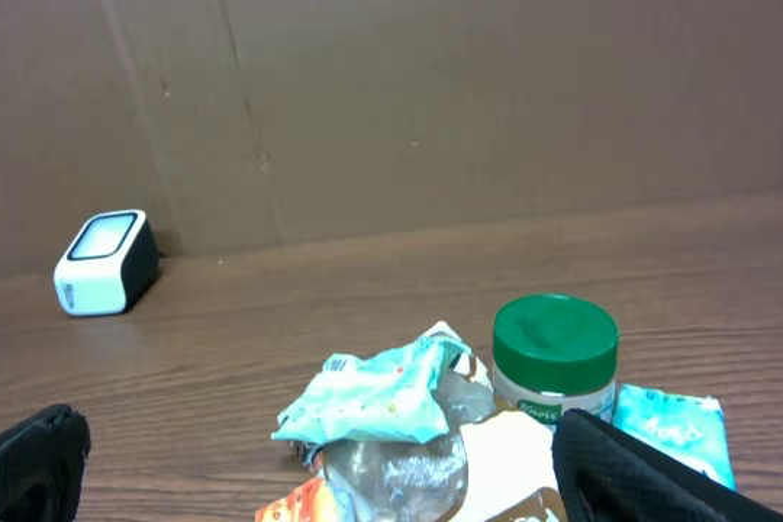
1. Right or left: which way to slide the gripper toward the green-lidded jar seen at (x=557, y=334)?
right
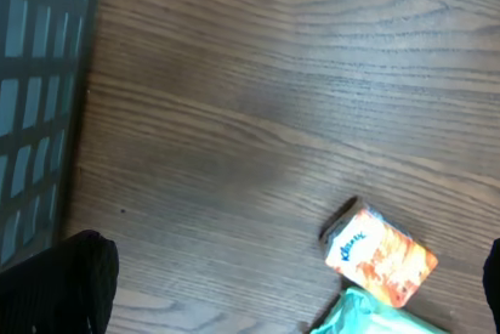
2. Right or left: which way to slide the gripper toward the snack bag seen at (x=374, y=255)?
right
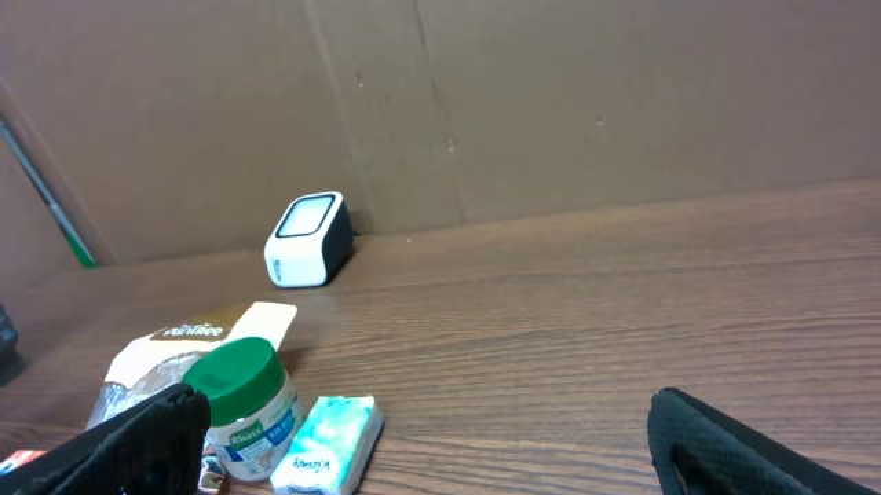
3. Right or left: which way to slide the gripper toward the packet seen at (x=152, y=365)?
left
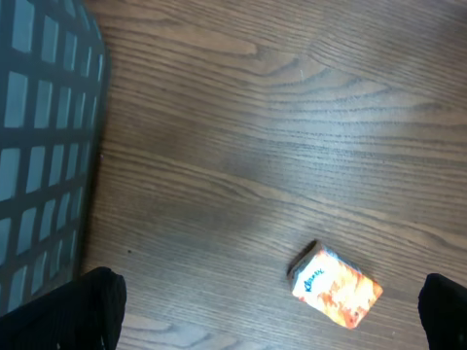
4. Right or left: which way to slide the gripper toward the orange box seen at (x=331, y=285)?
right
